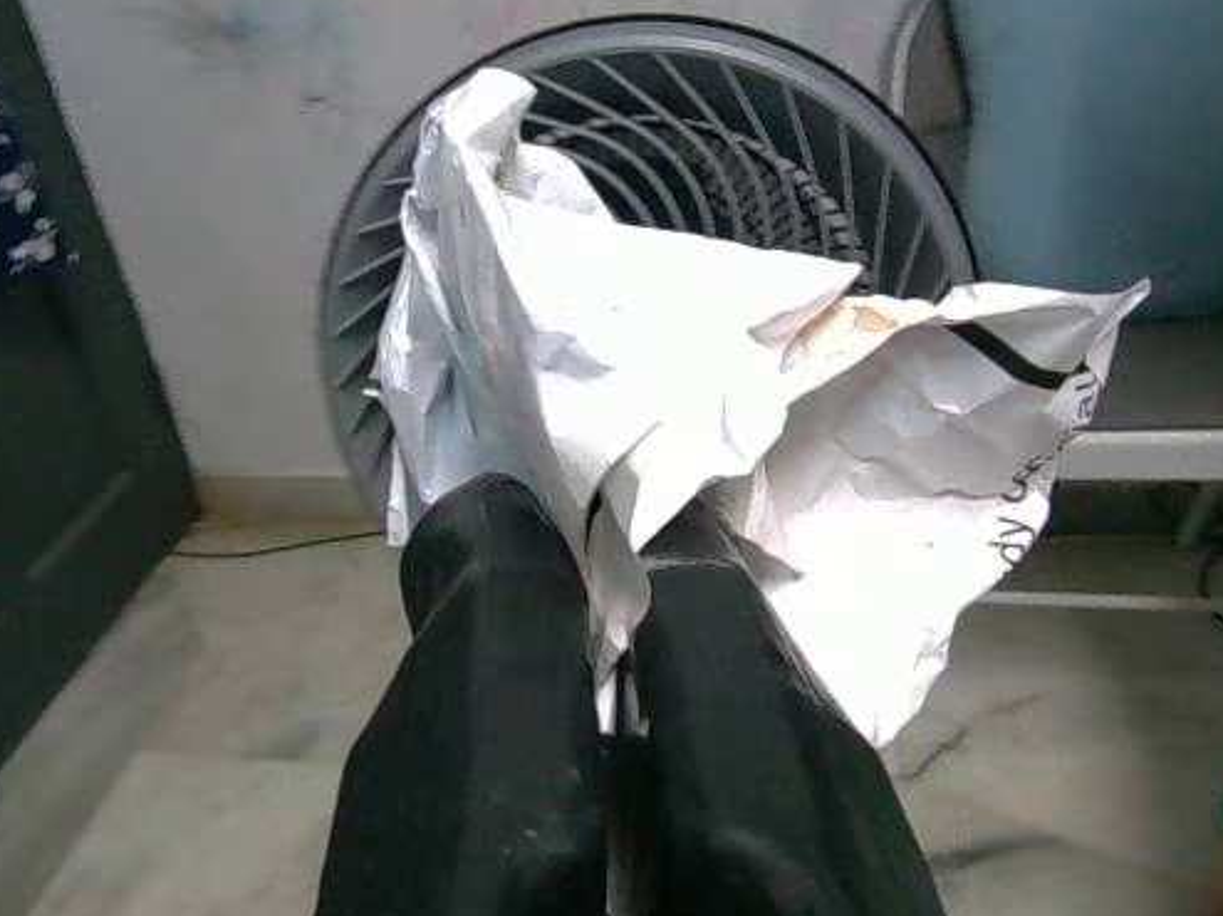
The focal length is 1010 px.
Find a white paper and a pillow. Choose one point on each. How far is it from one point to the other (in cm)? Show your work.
White paper: pixel (583, 355), depth ≈ 7.6 cm
Pillow: pixel (1122, 23), depth ≈ 88.4 cm
Gap across the image ≈ 67.2 cm
Depth gap = 88.4 - 7.6 = 80.8 cm
Distance = √(gap across the image² + depth gap²) = √(67.2² + 80.8²) = 105.1 cm
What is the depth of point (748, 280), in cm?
8.9
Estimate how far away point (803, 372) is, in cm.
8.7
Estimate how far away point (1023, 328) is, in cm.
8.9
